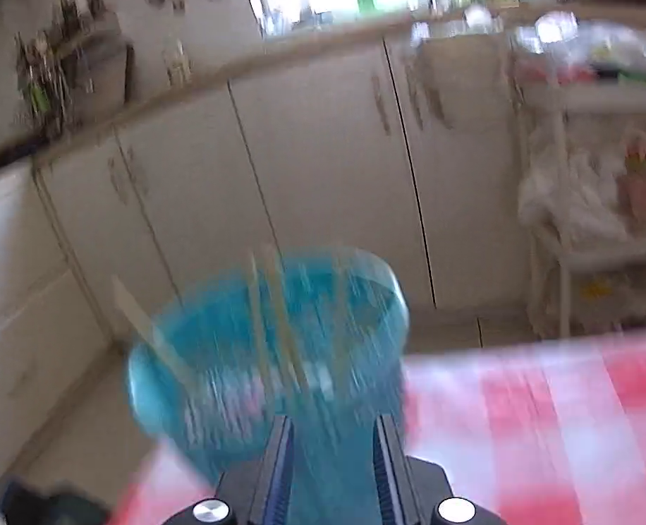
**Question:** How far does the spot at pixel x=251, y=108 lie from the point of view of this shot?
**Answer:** 98 centimeters

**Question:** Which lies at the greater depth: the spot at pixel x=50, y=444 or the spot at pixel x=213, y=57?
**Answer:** the spot at pixel x=213, y=57

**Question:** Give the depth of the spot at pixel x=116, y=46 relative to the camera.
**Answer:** 146 centimeters

